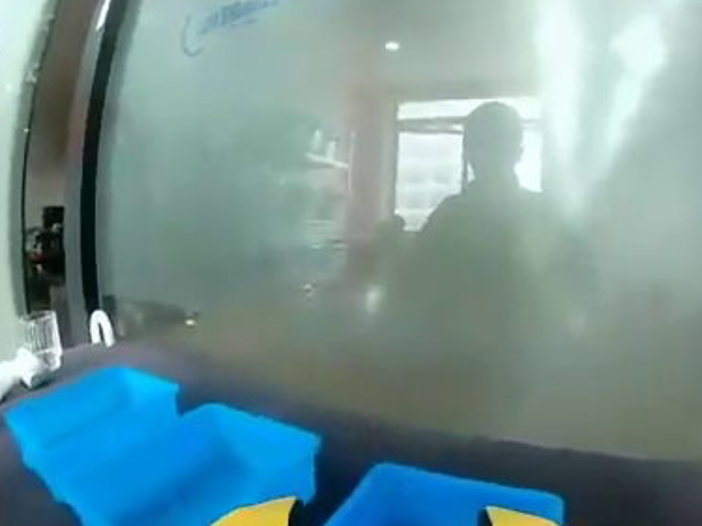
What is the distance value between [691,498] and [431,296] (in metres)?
0.32

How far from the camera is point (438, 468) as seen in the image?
0.987 feet

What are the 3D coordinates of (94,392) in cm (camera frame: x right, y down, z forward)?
(-28.6, 12.6, 35.1)

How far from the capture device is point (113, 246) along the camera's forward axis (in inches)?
27.38

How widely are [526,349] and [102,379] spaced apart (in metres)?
0.45

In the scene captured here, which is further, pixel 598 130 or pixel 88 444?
pixel 598 130

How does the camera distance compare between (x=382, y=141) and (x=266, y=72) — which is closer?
(x=382, y=141)

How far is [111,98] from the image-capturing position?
2.226ft

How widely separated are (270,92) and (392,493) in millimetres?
455

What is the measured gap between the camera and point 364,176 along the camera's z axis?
1.349 feet

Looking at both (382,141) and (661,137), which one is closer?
(661,137)

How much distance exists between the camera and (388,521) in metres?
0.21

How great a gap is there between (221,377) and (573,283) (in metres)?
0.45

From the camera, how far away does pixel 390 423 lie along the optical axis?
1.267 feet

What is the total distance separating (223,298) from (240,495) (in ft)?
1.04

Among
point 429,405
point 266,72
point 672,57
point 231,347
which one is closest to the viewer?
point 672,57

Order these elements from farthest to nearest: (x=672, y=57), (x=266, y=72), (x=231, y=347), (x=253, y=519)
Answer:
(x=231, y=347) > (x=266, y=72) > (x=672, y=57) > (x=253, y=519)

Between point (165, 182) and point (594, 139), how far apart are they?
58.6 centimetres

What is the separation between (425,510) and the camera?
20.4 cm

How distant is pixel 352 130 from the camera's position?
413 millimetres

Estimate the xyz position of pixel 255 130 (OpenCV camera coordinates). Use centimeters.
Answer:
(-12.4, -17.2, 47.9)

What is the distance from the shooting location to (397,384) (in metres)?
0.41

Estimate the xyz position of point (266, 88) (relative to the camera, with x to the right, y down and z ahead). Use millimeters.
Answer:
(-111, -224, 466)
